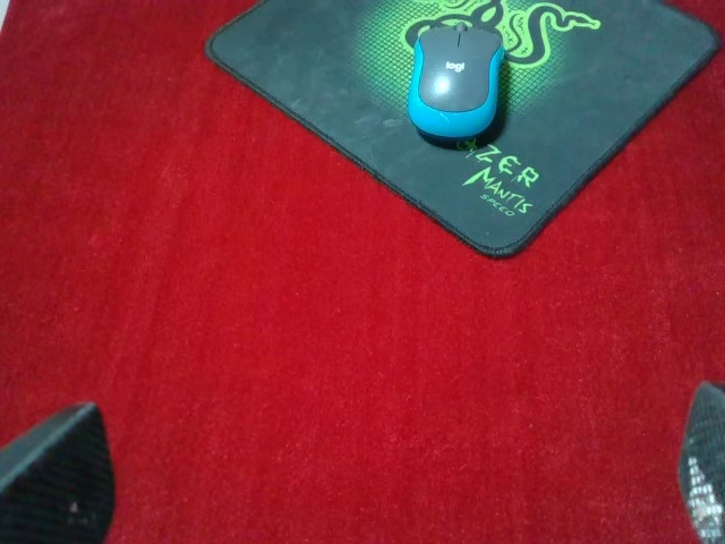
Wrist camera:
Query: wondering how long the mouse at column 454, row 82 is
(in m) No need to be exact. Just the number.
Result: 0.08
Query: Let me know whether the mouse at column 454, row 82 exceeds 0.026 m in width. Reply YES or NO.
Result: YES
